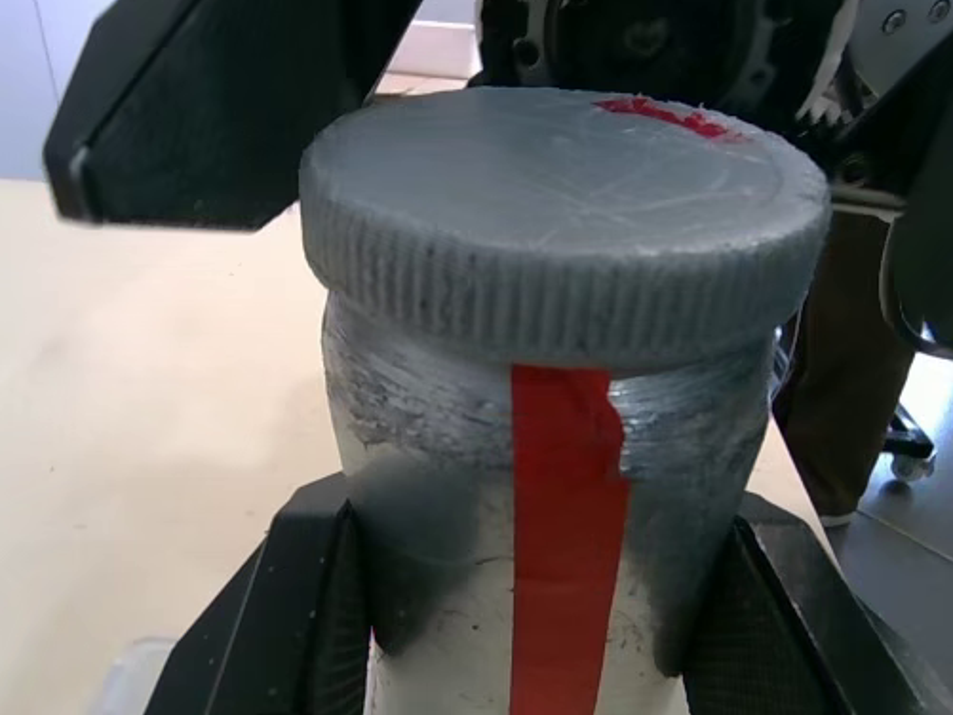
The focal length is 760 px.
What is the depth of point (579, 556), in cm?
6.6
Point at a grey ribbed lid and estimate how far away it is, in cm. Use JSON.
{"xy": [537, 225], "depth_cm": 5.7}
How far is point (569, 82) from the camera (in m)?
0.10
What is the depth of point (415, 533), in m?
0.07
